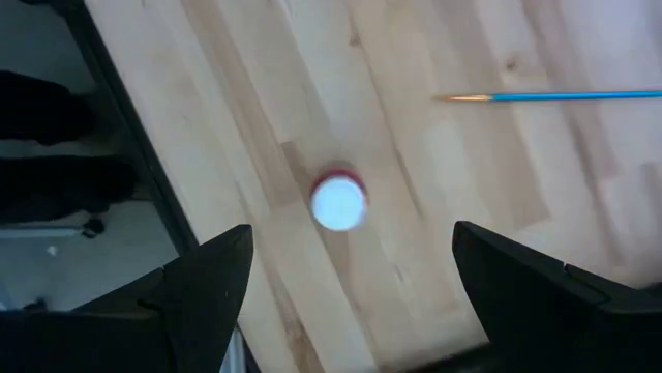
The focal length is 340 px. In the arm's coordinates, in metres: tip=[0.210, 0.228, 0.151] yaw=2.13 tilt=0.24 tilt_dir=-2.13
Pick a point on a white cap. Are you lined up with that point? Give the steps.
White cap: at (338, 196)
Going straight down, the gripper lands at: (363, 201)
Offset right in the picture ~ -0.012 m
Offset up in the picture ~ 0.003 m
Picture right, in the arm's axes = (cos(yaw), sin(yaw)) = (cos(2.13), sin(2.13)) = (-0.531, 0.848)
Picture up, in the arm's axes = (-sin(yaw), cos(yaw)) = (-0.848, -0.531)
Move = offset right * picture right + offset up * picture up = -0.012 * (-0.531, 0.848) + 0.003 * (-0.848, -0.531) = (0.004, -0.012) m
New position = tip + move = (0.210, 0.228) + (0.004, -0.012) = (0.214, 0.216) m
Length of the move = sqrt(0.004**2 + (-0.012)**2) = 0.013 m
Lined up (within 0.02 m)? 0.013 < 0.02, so yes
